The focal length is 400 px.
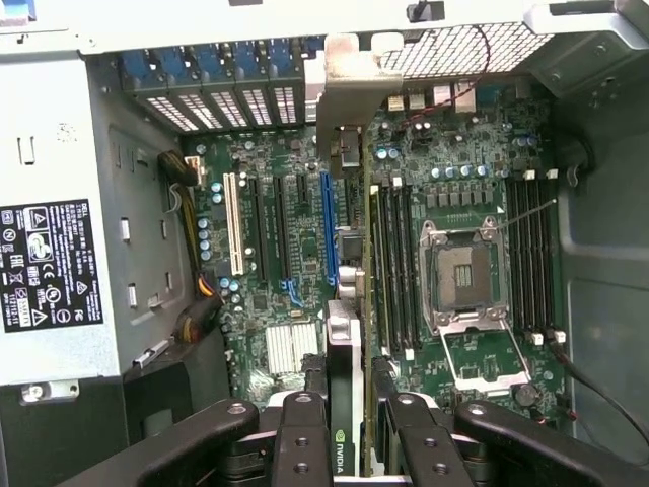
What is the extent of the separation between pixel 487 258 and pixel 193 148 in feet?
0.906

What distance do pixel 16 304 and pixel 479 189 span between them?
342 millimetres

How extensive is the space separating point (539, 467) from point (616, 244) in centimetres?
28.1

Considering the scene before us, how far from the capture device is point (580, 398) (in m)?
0.351

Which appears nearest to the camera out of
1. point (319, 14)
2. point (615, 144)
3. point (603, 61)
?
point (319, 14)

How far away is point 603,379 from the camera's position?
1.052 ft

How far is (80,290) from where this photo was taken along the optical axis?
20.3 cm

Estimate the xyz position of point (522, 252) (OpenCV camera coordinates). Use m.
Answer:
(0.178, 0.003, 0.355)

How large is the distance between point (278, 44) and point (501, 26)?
0.133 meters

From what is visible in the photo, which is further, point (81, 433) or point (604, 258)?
point (604, 258)

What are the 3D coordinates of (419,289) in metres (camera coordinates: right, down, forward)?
(0.085, 0.037, 0.356)

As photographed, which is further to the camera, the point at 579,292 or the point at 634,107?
the point at 579,292

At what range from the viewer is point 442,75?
1.016 feet

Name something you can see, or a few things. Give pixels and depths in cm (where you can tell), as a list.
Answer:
- gpu (344, 295)
- motherboard (293, 255): 35.1 cm

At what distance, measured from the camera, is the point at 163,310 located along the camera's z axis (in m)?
0.277

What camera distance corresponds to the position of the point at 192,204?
0.335m

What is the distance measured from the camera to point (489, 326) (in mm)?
348

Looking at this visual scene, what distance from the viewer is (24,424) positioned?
20.5 cm
